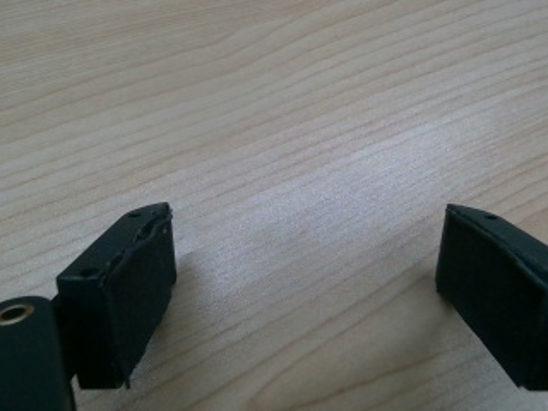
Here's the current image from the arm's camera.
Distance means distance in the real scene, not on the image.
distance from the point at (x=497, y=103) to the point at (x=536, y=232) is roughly 2.1 inches
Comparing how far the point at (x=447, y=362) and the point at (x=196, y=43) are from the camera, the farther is the point at (x=196, y=43).
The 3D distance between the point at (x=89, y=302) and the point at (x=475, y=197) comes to 4.4 inches.
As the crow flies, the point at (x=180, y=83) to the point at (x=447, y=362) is 5.0 inches.
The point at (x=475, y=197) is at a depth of 4.7 inches.
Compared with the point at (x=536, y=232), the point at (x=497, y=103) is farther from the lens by 1.0 inches.
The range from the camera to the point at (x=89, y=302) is 2.4 inches.
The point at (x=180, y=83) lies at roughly 5.6 inches from the camera.
